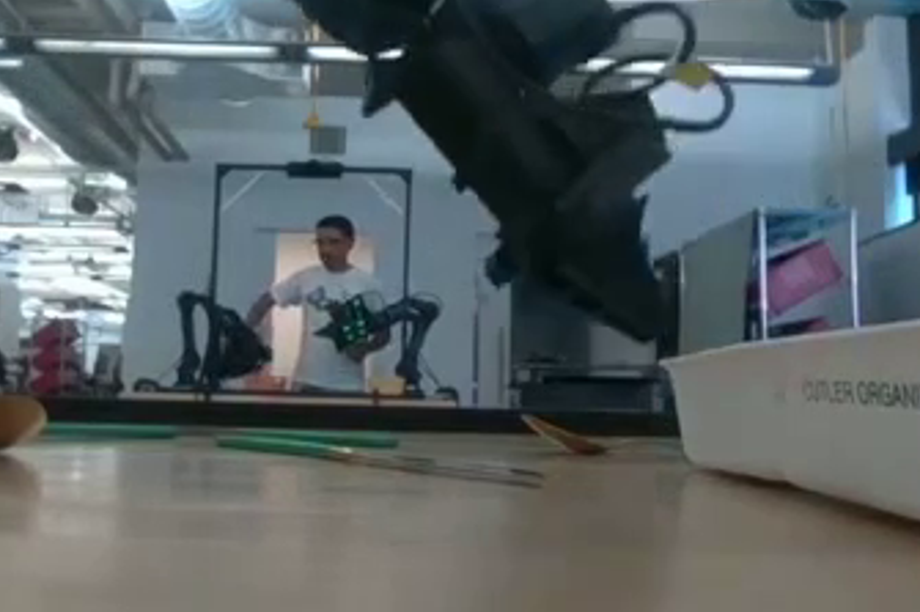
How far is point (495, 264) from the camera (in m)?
0.561
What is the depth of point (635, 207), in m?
0.471
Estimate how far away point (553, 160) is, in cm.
49.0
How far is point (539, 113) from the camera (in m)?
0.498
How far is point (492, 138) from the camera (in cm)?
49.0
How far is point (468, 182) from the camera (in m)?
0.515
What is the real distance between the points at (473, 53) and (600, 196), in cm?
12.9
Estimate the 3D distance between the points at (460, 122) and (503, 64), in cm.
6.1
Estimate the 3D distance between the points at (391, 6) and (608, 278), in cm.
18.6
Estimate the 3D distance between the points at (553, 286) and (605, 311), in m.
0.033
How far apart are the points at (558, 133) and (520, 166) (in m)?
0.034
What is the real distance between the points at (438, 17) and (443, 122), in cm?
8.0
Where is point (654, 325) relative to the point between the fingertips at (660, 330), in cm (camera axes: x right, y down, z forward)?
-0.8, -0.4, -1.6
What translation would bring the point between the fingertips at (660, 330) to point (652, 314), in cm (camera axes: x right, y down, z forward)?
-1.0, -1.0, -1.7
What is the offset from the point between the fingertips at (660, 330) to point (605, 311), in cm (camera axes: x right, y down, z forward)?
-2.9, -1.1, 1.0
